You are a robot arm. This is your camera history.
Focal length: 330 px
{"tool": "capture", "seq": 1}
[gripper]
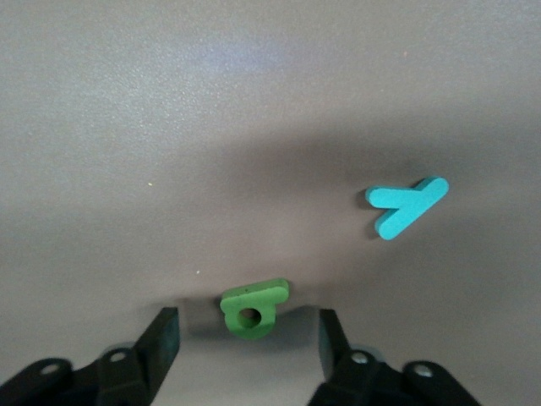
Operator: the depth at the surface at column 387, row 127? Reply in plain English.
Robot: Roughly 13.8 cm.
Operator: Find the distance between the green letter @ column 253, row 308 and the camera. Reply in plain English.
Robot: 15.1 cm from the camera.
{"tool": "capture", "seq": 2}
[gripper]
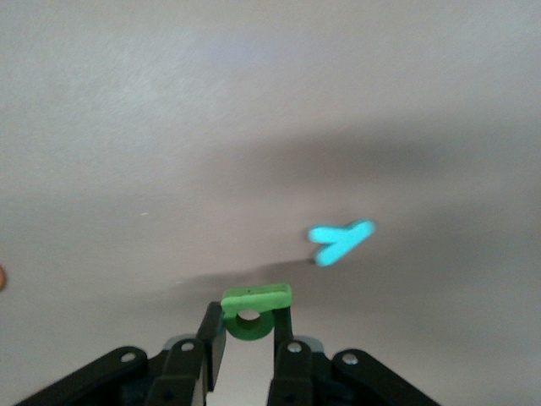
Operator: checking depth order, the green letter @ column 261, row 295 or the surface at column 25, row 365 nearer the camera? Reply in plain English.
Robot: The nearer one is the green letter @ column 261, row 295.
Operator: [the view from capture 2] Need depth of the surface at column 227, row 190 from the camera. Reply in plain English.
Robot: Looks like 18.3 cm.
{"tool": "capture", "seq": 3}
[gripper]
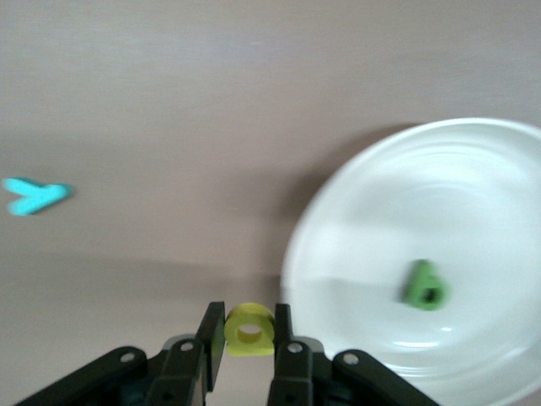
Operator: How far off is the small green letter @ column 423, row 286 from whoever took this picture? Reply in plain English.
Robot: The depth is 20.9 cm.
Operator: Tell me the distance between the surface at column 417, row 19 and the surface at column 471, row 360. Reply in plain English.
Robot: Roughly 22.9 cm in a straight line.
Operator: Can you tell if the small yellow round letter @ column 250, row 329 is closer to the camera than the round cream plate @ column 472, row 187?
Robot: yes
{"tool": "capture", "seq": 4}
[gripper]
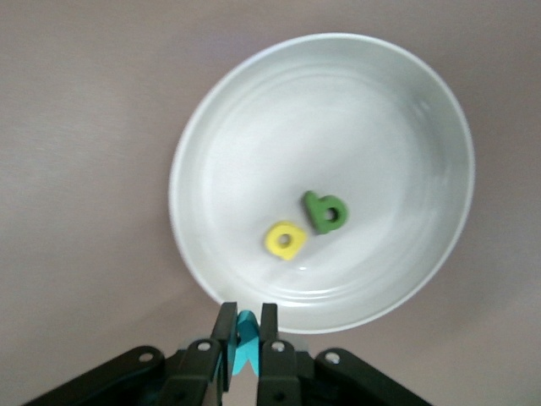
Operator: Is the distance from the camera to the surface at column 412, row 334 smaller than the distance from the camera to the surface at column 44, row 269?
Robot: no
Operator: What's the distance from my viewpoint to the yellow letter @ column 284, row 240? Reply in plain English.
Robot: I'd estimate 23.5 cm.
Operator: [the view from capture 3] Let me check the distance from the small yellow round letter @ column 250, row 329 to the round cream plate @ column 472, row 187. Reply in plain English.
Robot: ~15.9 cm
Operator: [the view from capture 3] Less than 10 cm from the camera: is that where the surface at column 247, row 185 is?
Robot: no
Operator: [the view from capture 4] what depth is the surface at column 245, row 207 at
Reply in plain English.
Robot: Around 22.4 cm.
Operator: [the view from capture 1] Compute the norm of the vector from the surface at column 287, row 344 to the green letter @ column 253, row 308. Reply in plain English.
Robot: The distance is about 3.1 cm.
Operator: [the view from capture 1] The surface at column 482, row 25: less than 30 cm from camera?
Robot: yes
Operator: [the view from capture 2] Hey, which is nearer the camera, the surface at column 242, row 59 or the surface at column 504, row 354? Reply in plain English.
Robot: The surface at column 242, row 59 is closest.
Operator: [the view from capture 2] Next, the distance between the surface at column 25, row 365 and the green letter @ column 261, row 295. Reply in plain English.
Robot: About 18.7 cm apart.
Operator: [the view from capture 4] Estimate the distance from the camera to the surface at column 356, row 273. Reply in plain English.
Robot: It's about 25.1 cm away.
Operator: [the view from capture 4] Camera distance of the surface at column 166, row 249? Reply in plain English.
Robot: I'd say 23.0 cm.
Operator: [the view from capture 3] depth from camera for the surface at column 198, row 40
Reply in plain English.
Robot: Close to 18.5 cm.
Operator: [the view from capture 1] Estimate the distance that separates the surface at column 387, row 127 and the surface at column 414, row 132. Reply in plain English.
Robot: I'd say 1.2 cm.
